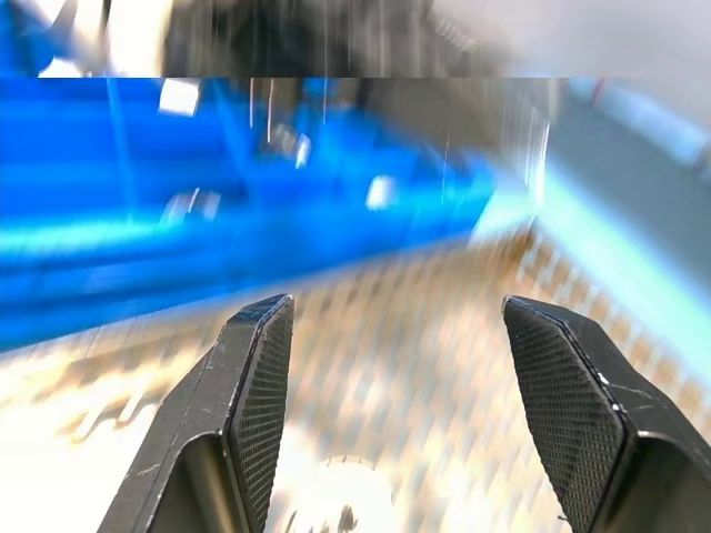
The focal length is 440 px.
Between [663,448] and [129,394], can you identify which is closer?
[663,448]

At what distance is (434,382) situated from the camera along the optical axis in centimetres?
21.0

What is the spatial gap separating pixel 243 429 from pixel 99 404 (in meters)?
0.131

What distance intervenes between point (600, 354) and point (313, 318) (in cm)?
15.7

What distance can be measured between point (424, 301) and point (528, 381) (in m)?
0.153

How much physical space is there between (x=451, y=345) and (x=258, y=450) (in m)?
0.173

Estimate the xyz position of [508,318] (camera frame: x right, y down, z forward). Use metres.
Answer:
(0.038, 0.011, 0.102)

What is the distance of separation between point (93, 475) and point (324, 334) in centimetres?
10.7

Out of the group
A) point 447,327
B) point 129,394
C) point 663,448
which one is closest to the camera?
point 663,448

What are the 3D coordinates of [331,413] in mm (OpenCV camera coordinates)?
(-7, 61, 185)

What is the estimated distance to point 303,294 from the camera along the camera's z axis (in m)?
0.218

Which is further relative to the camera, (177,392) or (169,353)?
(169,353)

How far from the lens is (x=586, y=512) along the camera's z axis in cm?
6.6

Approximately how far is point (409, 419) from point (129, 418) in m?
0.115

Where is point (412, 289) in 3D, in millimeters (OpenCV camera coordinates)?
(36, 11, 246)

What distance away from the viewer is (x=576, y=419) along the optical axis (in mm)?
70

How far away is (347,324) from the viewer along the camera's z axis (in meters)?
0.218

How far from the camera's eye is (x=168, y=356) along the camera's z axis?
18.3 centimetres

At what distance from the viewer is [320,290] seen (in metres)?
0.225

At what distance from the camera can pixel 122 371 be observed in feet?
0.571

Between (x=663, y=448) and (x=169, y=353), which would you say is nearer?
(x=663, y=448)

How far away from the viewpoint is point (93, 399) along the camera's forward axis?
16.6cm

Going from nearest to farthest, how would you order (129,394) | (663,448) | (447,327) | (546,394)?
(663,448) < (546,394) < (129,394) < (447,327)
